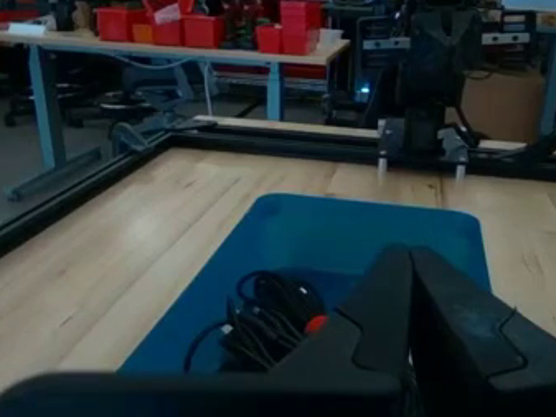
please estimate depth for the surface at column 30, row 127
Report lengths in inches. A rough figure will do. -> around 155 inches
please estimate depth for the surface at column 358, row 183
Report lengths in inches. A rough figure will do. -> around 27 inches
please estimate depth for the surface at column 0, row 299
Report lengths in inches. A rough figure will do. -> around 18 inches
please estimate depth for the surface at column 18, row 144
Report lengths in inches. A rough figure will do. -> around 143 inches
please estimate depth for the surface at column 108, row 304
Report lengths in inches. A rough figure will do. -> around 17 inches
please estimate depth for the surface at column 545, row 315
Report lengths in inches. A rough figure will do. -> around 16 inches
